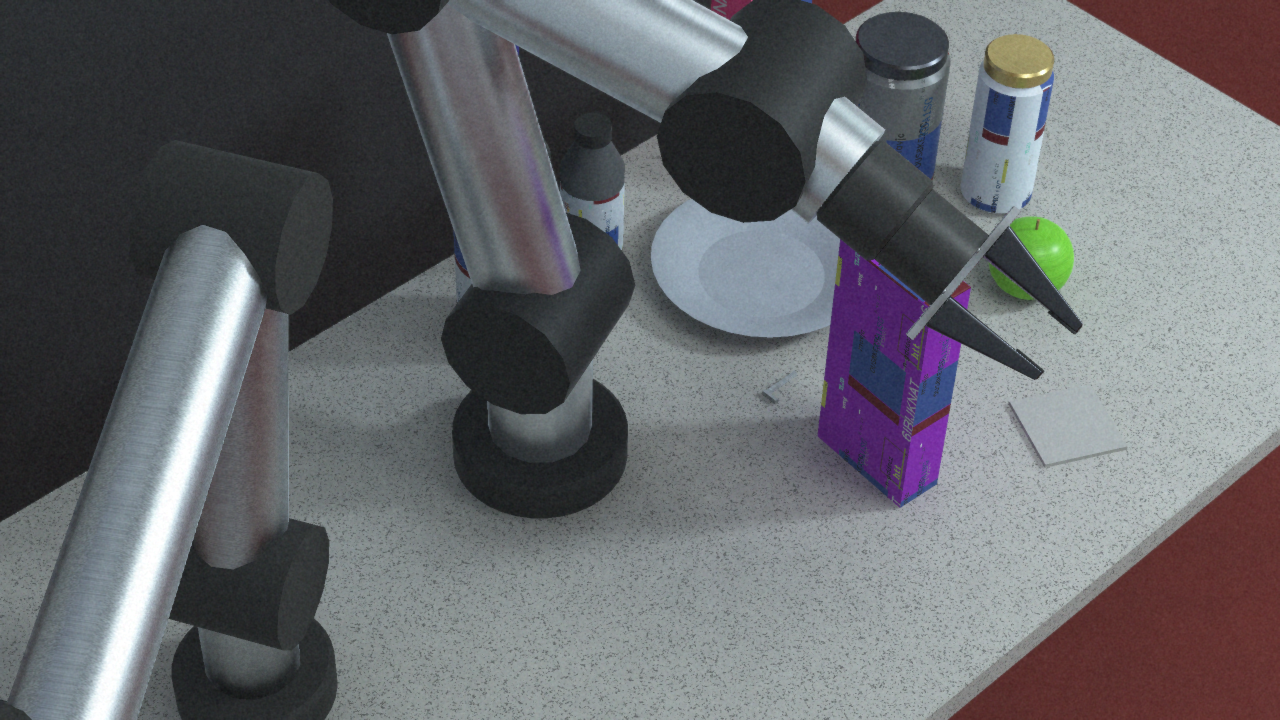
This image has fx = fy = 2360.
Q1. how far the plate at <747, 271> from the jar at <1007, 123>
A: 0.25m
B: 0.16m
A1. A

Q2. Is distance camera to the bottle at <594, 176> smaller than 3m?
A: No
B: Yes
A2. B

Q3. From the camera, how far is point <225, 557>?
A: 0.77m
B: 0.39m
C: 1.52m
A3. C

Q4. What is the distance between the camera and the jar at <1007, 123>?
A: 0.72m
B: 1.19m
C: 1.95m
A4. C

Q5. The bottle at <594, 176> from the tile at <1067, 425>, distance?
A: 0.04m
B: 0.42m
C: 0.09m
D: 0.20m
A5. B

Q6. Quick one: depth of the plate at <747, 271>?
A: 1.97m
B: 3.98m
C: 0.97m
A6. A

